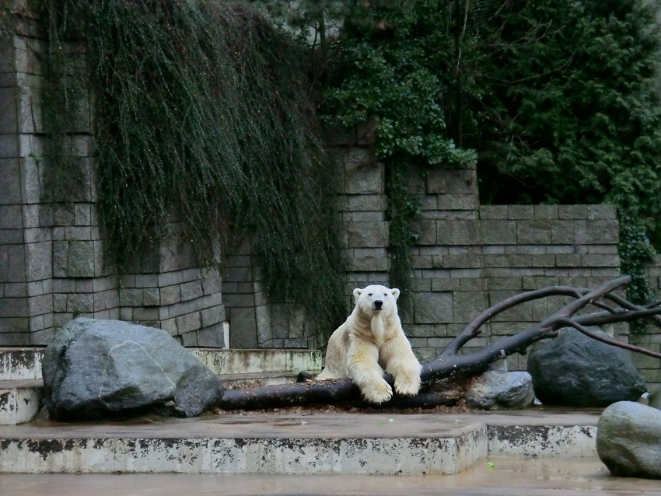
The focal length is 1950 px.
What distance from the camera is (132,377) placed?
35.5ft

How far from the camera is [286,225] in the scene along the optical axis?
20.0m

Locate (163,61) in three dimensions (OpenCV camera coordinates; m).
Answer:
(-1.39, -1.55, 16.23)

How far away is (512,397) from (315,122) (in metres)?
8.16

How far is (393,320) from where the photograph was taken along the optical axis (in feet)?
43.5

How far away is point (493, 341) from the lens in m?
22.4

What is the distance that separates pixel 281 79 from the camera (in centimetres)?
2058

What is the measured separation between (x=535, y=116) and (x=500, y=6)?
1436 millimetres

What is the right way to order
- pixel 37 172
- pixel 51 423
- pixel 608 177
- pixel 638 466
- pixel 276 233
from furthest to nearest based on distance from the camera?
pixel 608 177 → pixel 276 233 → pixel 37 172 → pixel 51 423 → pixel 638 466

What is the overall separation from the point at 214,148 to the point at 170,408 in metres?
6.15

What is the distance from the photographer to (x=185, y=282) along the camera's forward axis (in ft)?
57.9

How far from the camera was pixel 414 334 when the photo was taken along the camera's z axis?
22203 millimetres

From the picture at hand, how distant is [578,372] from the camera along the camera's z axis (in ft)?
46.5

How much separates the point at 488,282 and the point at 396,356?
9.57 m

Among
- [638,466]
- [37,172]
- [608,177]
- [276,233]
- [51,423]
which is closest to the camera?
[638,466]

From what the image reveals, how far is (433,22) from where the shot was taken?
2316 cm

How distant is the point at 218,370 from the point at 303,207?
14.9 feet

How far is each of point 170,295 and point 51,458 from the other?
7378 millimetres

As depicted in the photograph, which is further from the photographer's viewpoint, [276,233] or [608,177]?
[608,177]

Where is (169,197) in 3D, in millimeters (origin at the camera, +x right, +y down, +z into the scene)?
(-1371, -428, 16641)

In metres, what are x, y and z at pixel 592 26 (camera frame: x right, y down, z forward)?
(3.20, -2.71, 23.77)

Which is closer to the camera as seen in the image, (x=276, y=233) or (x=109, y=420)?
(x=109, y=420)

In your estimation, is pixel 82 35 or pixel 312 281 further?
pixel 312 281
